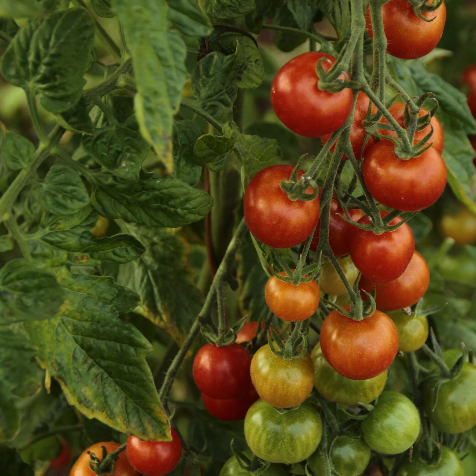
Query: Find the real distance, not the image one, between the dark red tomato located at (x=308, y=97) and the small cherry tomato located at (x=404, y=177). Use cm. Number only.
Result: 5.1
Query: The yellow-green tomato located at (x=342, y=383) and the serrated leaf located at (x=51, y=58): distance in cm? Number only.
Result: 19.5
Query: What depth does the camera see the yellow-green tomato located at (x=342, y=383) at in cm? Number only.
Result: 44.3
